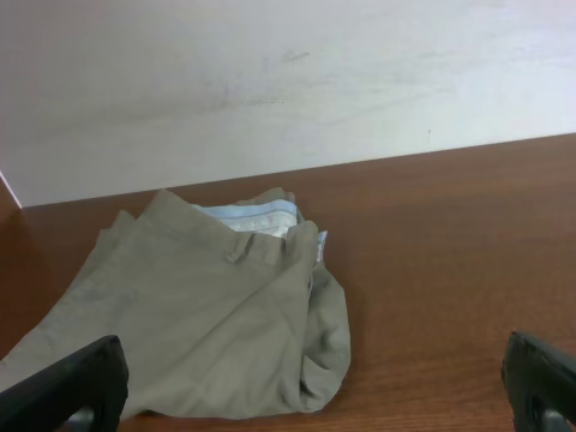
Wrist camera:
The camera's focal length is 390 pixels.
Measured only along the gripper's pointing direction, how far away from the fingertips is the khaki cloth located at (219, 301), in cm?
Only counting the approach direction, the khaki cloth located at (219, 301) is forward of the fingertip plane by 19.3cm.
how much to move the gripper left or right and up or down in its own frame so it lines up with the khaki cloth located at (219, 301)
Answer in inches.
Aligning the claw with the khaki cloth located at (219, 301) in the gripper's own frame takes 3.3in left and 5.4in down.
